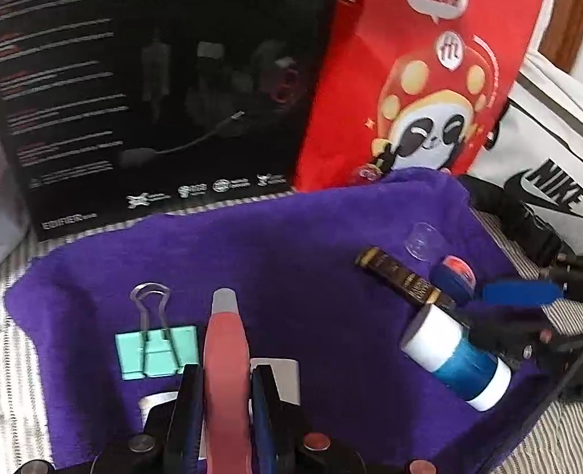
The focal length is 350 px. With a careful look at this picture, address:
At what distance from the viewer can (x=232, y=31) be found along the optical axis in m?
0.175

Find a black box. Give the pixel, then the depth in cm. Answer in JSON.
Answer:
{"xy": [147, 62], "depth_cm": 16.4}

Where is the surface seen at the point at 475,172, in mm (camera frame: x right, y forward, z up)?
(226, 380, 84)

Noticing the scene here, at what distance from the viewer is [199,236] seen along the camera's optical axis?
0.207 meters

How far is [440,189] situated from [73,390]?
12.31 inches

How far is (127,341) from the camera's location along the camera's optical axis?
0.509 feet

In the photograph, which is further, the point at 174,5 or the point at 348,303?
the point at 348,303

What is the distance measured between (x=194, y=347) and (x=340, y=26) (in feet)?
0.702

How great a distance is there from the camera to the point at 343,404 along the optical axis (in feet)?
0.593

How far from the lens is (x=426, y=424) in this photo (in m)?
0.183

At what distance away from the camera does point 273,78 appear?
0.211 meters

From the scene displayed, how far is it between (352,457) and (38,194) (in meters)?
0.224

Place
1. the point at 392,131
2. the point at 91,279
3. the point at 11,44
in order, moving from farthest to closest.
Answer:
the point at 392,131
the point at 91,279
the point at 11,44

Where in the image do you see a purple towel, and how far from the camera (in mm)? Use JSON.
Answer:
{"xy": [317, 261], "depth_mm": 245}

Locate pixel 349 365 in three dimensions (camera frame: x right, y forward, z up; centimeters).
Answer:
(3.7, 19.9, -7.6)

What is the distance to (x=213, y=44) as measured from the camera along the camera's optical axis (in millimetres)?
175

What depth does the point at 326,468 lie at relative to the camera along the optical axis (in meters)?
0.065

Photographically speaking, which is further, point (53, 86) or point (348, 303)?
point (348, 303)

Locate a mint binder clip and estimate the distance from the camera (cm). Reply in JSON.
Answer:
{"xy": [155, 353], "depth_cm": 16.1}

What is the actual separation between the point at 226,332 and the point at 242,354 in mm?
10
